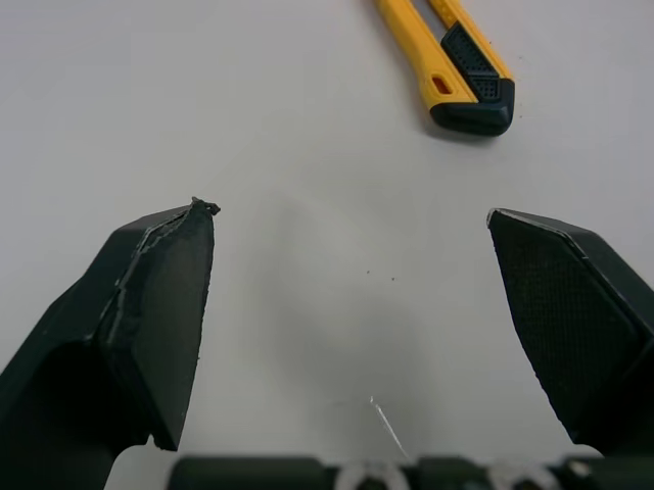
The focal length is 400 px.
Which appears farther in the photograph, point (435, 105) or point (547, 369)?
point (435, 105)

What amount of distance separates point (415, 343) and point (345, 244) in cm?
3.9

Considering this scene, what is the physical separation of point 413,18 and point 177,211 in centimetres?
14.8

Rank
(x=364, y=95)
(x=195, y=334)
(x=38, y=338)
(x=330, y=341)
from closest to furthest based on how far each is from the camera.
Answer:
(x=38, y=338)
(x=195, y=334)
(x=330, y=341)
(x=364, y=95)

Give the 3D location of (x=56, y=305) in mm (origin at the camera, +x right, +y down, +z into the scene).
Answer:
(-39, 9, 57)

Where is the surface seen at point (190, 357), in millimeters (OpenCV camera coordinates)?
(-27, 22, 77)

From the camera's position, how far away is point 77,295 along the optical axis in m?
0.057

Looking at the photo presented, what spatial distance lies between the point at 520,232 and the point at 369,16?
0.145 metres

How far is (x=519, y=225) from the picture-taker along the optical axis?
3.23 inches

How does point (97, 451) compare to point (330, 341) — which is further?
point (330, 341)

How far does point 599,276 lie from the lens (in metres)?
0.061

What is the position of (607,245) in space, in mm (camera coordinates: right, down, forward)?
(47, 0, 66)

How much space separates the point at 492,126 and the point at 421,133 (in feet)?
0.090

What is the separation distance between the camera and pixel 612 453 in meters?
0.060

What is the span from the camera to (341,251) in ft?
0.431

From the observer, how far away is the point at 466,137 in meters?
0.158

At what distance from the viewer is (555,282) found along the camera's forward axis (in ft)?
0.230

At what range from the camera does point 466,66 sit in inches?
6.49

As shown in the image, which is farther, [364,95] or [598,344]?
[364,95]

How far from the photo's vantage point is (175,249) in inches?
2.71

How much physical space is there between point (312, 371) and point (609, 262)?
0.256 ft

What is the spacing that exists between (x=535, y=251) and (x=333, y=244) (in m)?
0.068

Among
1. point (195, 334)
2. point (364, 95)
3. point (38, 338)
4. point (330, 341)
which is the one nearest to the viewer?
point (38, 338)
